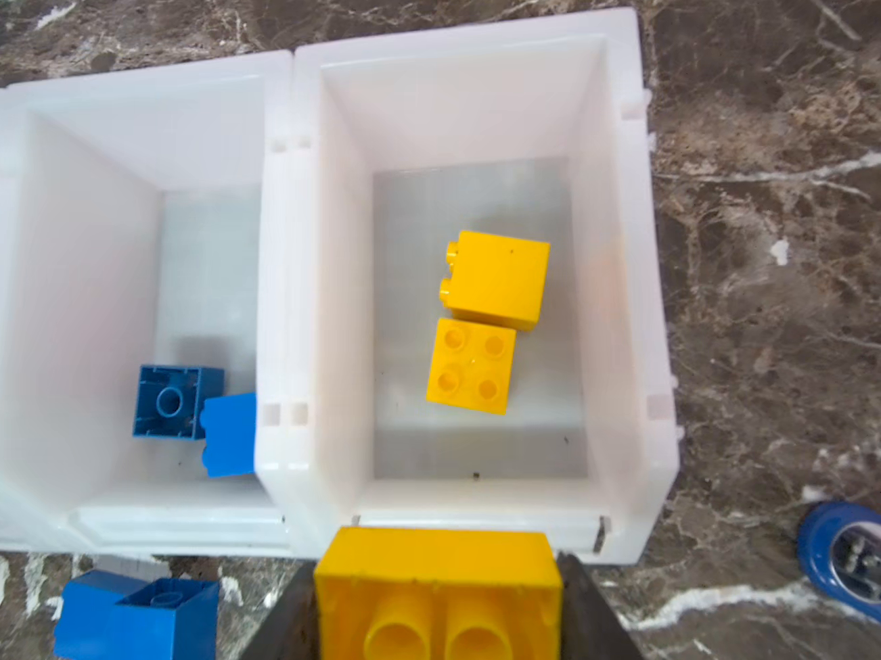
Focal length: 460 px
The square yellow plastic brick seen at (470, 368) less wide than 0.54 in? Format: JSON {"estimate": false}
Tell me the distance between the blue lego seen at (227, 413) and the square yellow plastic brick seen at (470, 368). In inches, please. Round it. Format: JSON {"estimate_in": 4}
